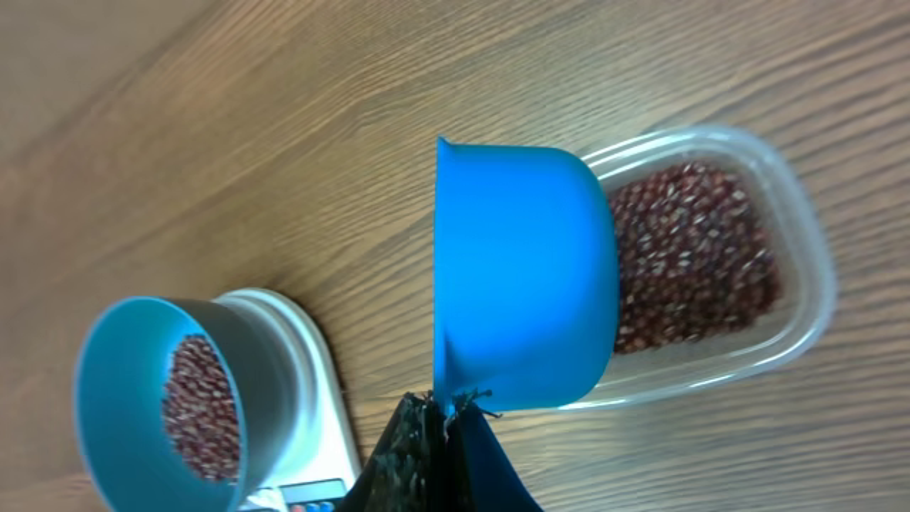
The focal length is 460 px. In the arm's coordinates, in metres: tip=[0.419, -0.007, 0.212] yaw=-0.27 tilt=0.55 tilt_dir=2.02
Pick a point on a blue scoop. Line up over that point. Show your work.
Blue scoop: at (526, 270)
Going straight down, the gripper lands at: (578, 300)
Error right in the image ≈ 0.013 m, ignoring height (the point only appears left of the landing spot because of the viewpoint)
Error up in the image ≈ 0.031 m
Image right, in the arm's axes = (cos(yaw), sin(yaw)) = (cos(-0.27), sin(-0.27)) = (0.964, -0.267)
Image up, in the arm's axes = (-sin(yaw), cos(yaw)) = (0.267, 0.964)
Move = error right · image right + error up · image up = 0.013 · (0.964, -0.267) + 0.031 · (0.267, 0.964) = (0.021, 0.026) m
Target = tip + move = (0.419, -0.007) + (0.021, 0.026) = (0.440, 0.019) m
Length of the move = √(0.021² + 0.026²) = 0.033 m
Lined up to begin with (within 0.02 m)? 0.033 ≥ 0.02, so no
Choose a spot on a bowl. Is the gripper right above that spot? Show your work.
Bowl: at (144, 477)
Going straight down, the gripper lands at: (578, 300)
Error right in the image ≈ -0.305 m
Error up in the image ≈ -0.143 m
Image right, in the arm's axes = (cos(yaw), sin(yaw)) = (cos(-0.27), sin(-0.27)) = (0.964, -0.267)
Image up, in the arm's axes = (-sin(yaw), cos(yaw)) = (0.267, 0.964)
Move = error right · image right + error up · image up = -0.305 · (0.964, -0.267) + (-0.143) · (0.267, 0.964) = (-0.332, -0.056) m
Target = tip + move = (0.419, -0.007) + (-0.332, -0.056) = (0.087, -0.063) m
Length of the move = √((-0.332)² + (-0.056)²) = 0.337 m
Lined up (within 0.02 m)? 0.337 ≥ 0.02, so no
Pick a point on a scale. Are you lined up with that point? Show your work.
Scale: at (307, 482)
Going straight down, the gripper lands at: (578, 300)
Error right in the image ≈ -0.199 m
Error up in the image ≈ -0.152 m
Image right, in the arm's axes = (cos(yaw), sin(yaw)) = (cos(-0.27), sin(-0.27)) = (0.964, -0.267)
Image up, in the arm's axes = (-sin(yaw), cos(yaw)) = (0.267, 0.964)
Move = error right · image right + error up · image up = -0.199 · (0.964, -0.267) + (-0.152) · (0.267, 0.964) = (-0.232, -0.093) m
Target = tip + move = (0.419, -0.007) + (-0.232, -0.093) = (0.187, -0.100) m
Length of the move = √((-0.232)² + (-0.093)²) = 0.250 m
Lined up (within 0.02 m)? 0.250 ≥ 0.02, so no
